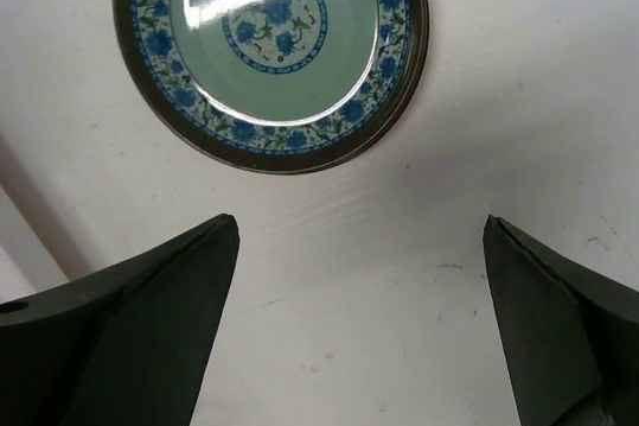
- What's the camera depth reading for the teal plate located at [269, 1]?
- 23.2cm
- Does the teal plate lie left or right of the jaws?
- left
